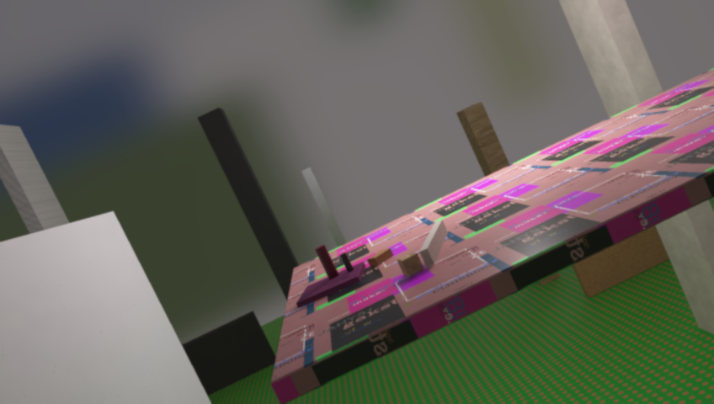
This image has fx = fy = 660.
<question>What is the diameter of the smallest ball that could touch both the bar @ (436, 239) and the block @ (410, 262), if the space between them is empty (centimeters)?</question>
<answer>0.5</answer>
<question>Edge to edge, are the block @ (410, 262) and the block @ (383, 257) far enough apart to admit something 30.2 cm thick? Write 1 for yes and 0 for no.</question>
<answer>0</answer>
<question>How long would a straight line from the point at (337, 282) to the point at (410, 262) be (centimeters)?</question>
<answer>18.1</answer>
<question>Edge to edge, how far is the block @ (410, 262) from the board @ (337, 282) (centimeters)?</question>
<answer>11.2</answer>
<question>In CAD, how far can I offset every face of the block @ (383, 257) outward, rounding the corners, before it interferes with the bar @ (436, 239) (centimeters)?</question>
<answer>8.7</answer>
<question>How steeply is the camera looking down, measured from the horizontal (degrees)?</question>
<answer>5</answer>
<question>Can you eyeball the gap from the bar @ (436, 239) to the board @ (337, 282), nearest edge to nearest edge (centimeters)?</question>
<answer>12.5</answer>
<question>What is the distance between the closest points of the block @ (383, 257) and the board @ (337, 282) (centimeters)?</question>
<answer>1.1</answer>
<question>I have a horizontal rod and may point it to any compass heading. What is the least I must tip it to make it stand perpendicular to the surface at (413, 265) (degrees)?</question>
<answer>0</answer>
